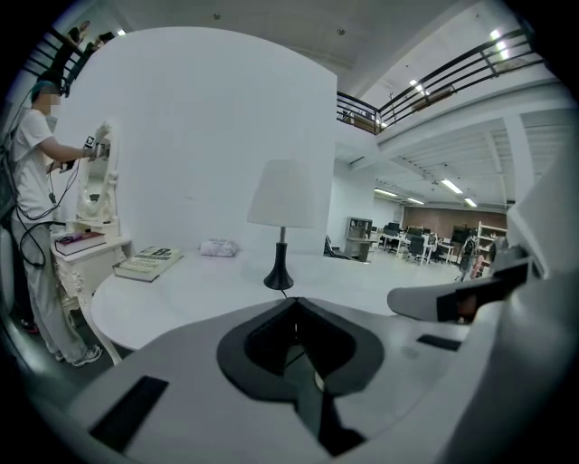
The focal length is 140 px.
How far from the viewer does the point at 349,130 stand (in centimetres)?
218.7

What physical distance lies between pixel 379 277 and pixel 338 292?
263 mm

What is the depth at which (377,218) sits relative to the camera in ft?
13.892

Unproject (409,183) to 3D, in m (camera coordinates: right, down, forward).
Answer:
(3.887, -1.585, 3.534)

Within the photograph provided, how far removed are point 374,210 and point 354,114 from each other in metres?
3.008

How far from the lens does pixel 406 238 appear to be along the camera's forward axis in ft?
12.961

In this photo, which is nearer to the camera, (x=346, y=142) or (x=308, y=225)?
(x=308, y=225)

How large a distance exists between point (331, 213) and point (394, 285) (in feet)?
10.825

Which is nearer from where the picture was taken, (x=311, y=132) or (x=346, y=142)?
(x=311, y=132)

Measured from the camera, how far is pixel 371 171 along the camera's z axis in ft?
11.871

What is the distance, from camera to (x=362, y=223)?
3652mm

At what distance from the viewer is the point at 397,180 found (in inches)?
144.94

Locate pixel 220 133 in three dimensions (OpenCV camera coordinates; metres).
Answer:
(-0.385, -0.534, 0.603)

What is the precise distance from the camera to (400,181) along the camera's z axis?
3689 millimetres

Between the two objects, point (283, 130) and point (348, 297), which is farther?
point (283, 130)

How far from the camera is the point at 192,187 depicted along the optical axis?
625 mm

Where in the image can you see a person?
[33,171]

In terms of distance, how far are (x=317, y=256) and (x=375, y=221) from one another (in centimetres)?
445.0
